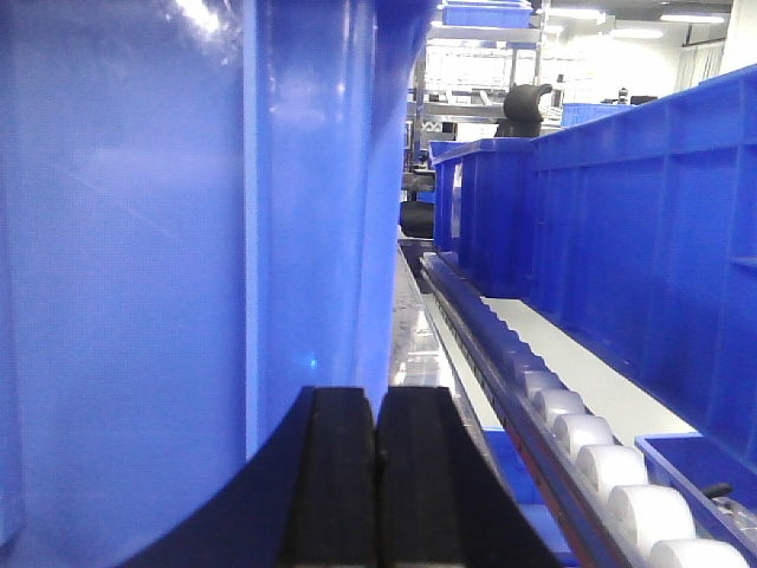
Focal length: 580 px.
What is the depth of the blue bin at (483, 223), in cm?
65.5
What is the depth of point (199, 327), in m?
0.190
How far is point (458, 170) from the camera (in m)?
0.755
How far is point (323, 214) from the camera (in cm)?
17.4
